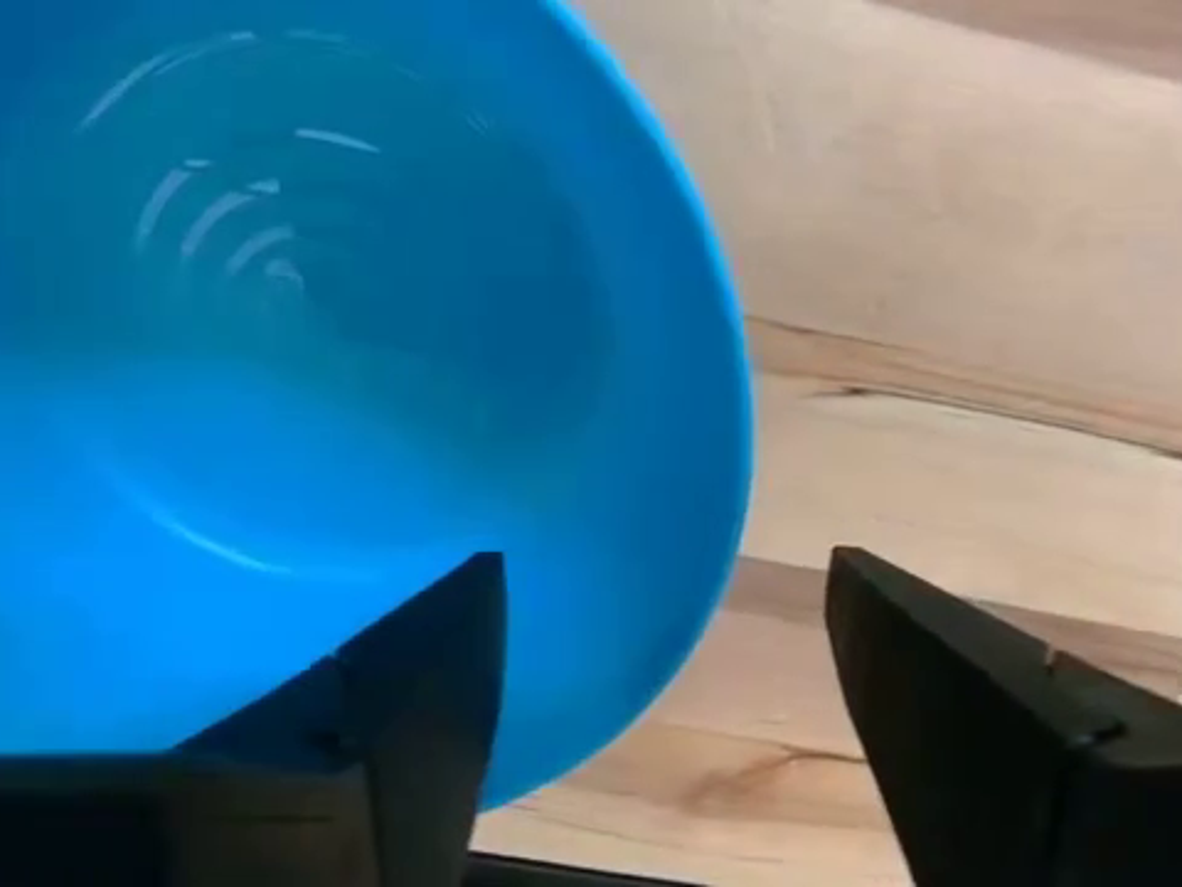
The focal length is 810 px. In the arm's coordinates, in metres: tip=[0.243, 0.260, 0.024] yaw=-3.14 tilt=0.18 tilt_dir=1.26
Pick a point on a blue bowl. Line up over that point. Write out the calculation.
Blue bowl: at (272, 311)
Where the gripper would land: (672, 585)
Error right in the picture ≈ -0.062 m
Error up in the picture ≈ 0.026 m
Picture right, in the arm's axes = (cos(yaw), sin(yaw)) = (cos(-3.14), sin(-3.14)) = (-1.000, -0.002)
Picture up, in the arm's axes = (-sin(yaw), cos(yaw)) = (0.002, -1.000)
Move = error right · picture right + error up · picture up = -0.062 · (-1.000, -0.002) + 0.026 · (0.002, -1.000) = (0.062, -0.026) m
Target = tip + move = (0.243, 0.260) + (0.062, -0.026) = (0.305, 0.234) m
Distance to move = √(0.062² + (-0.026)²) = 0.067 m
Lined up to begin with (within 0.02 m)? 0.067 ≥ 0.02, so no
